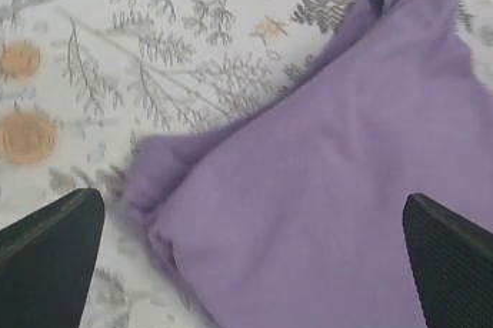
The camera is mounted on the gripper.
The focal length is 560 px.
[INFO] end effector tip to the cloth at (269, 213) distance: 0.154 meters
